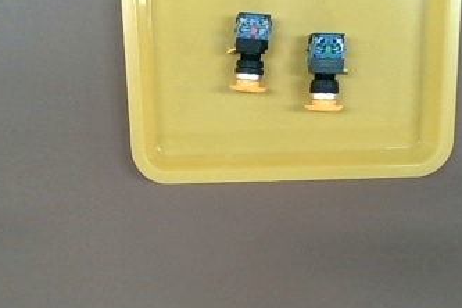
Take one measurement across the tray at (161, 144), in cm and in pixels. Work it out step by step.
True size ≈ 33.2 cm
Edges: (125, 51), (458, 41)
Size in the image = sqrt((458 - 125)^2 + (51 - 41)^2) = 333 px
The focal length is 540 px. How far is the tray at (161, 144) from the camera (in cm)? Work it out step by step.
Depth = focal length * true size / size in the image = 540 * 33.2 / 333 = 53.8 cm
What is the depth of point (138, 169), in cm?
59.5
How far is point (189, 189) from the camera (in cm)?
59.6
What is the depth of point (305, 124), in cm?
57.9
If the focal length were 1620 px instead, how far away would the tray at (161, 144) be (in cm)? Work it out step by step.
Depth = focal length * true size / size in the image = 1620 * 33.2 / 333 = 161.5 cm
